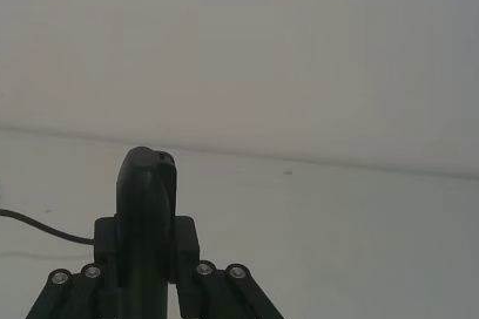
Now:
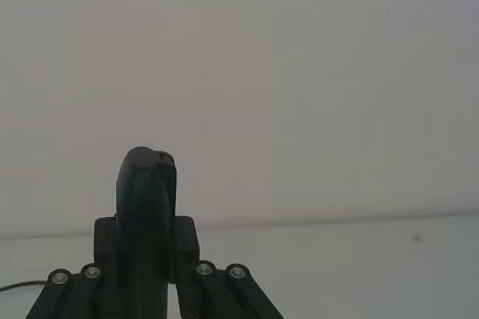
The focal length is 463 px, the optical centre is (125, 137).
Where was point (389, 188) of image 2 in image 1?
[280, 127]
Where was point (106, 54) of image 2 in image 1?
out of view
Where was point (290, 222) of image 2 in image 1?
[191, 144]
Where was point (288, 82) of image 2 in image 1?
[222, 10]
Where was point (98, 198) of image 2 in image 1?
[17, 88]
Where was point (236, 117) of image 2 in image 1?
[169, 33]
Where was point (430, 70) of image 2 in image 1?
[338, 27]
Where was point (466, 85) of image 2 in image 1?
[361, 47]
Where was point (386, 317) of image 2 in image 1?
[258, 219]
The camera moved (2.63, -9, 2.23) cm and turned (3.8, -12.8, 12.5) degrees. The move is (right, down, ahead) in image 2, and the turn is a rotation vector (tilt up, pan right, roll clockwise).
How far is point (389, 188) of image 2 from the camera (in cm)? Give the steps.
Match in image 1: (280, 127)
Lens distortion: small
Without the rotation = (280, 127) rotated by (-3.8, 12.8, -12.5) degrees = (402, 109)
Shift in y = 109 - 188 = -79 px
Pixels from centre = 109 - 137 = -28 px
Depth = (focal length · move down - pixels from centre · move ahead) / shift = (463 · (-9) - (-28) · 2.23) / (-79) = (-4167 - (-62.44)) / (-79) = -4104.56 / (-79) = 52.0 cm
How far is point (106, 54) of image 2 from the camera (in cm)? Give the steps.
Match in image 1: out of view, so can't triangulate
Depth by eye ≈ 52.5 cm
